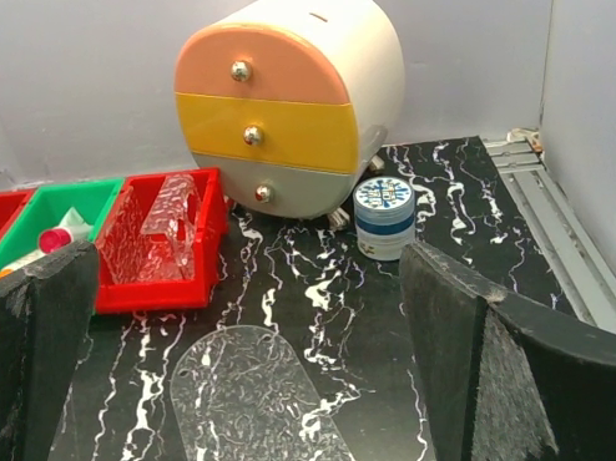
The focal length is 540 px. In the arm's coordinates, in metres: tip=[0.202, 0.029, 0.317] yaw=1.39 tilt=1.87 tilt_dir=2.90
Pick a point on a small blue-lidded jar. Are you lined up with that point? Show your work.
Small blue-lidded jar: pixel (384, 197)
Going straight down, the gripper lands: below the picture
Gap right in the picture ≈ 0.089 m
Gap up in the picture ≈ 0.358 m
Picture right, in the arm's axes = (cos(yaw), sin(yaw)) = (cos(1.39), sin(1.39)) = (0.180, 0.984)
Picture up, in the arm's axes = (-sin(yaw), cos(yaw)) = (-0.984, 0.180)
Move = gap right * picture right + gap up * picture up = 0.089 * (0.180, 0.984) + 0.358 * (-0.984, 0.180) = (-0.336, 0.152) m
Goal = tip + move = (0.202, 0.029) + (-0.336, 0.152) = (-0.134, 0.181) m
Distance to move = sqrt((-0.336)^2 + 0.152^2) = 0.369 m
Lined up (within 0.02 m)? 0.369 >= 0.02, so no
